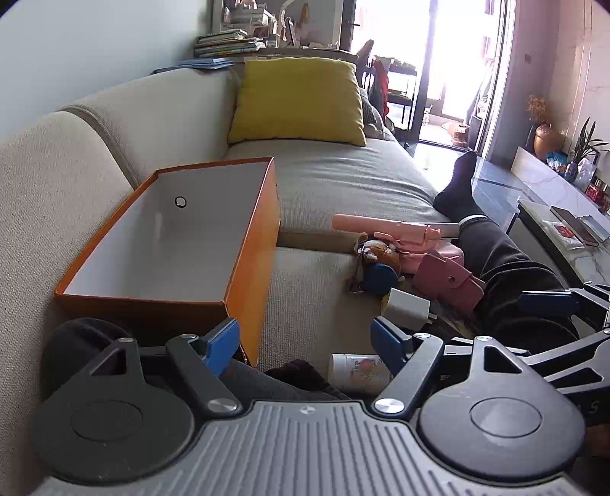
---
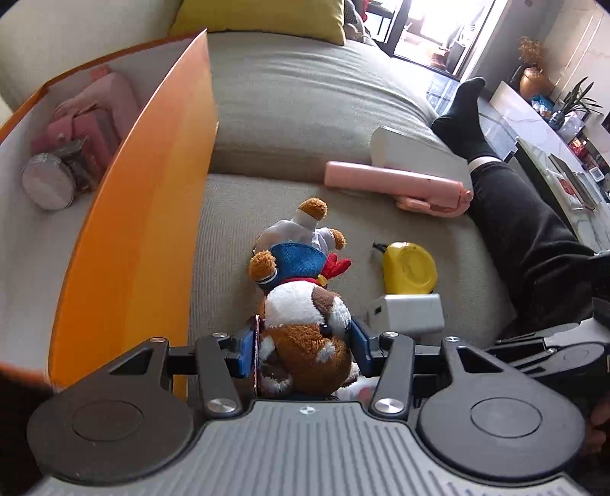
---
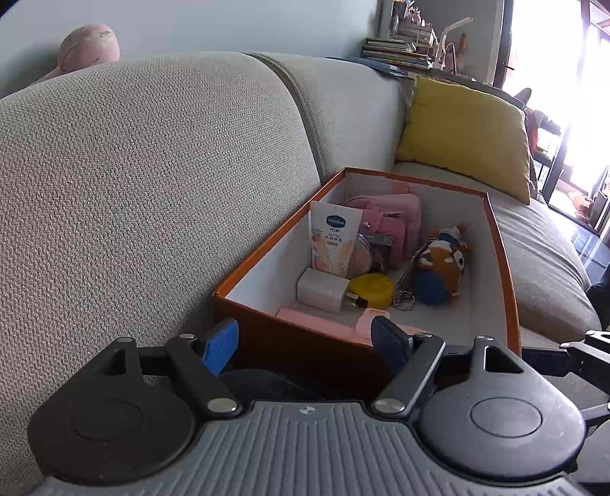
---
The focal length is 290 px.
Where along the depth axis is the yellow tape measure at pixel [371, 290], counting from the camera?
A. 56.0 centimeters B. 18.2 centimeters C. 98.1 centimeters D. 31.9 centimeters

D

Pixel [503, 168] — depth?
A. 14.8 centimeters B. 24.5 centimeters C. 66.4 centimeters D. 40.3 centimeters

C

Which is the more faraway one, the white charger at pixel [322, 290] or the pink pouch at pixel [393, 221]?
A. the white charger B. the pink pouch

B

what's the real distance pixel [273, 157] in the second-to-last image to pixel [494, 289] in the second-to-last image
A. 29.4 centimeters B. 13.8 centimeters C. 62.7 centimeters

A

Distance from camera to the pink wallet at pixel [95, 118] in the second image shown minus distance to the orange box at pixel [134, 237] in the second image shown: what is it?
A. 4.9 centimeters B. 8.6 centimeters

B

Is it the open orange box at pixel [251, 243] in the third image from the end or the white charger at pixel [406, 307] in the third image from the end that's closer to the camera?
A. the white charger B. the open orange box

B

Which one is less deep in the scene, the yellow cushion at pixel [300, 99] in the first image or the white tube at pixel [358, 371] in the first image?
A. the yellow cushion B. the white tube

B

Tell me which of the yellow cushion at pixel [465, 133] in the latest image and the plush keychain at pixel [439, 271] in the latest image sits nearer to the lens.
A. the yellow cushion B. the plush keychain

B

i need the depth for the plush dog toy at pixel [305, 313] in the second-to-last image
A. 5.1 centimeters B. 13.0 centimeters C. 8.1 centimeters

B

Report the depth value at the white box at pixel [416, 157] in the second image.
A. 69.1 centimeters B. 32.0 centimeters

B

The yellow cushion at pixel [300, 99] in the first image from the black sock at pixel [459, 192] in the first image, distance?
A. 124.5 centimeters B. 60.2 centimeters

B

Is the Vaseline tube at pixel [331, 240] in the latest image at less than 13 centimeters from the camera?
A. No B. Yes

A

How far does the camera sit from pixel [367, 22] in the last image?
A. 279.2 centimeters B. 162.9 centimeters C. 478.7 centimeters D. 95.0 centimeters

D

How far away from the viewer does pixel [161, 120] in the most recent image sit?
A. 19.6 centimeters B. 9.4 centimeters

A

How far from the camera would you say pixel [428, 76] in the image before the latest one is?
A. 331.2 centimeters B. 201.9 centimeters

B

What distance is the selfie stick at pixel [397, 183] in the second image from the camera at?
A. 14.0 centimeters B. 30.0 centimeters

B

